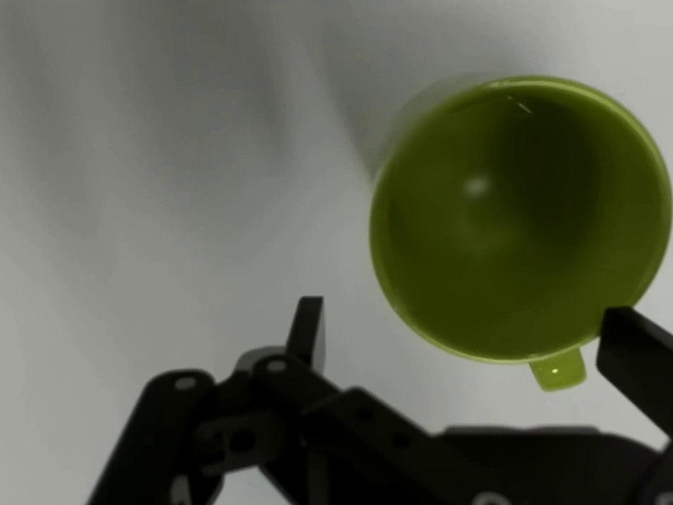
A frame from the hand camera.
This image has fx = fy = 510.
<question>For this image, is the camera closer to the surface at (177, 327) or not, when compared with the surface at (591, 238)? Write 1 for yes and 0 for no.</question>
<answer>0</answer>
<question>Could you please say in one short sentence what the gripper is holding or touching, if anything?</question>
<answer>The gripper doesn't appear to be holding anything, though its right finger overlaps the mug's rim in the view.</answer>
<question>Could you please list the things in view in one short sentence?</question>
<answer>A green mug on a pale surface and a black gripper are in view.</answer>
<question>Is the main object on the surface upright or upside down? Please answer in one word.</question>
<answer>Upright</answer>
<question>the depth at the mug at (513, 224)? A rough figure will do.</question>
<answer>approx. 23 cm</answer>
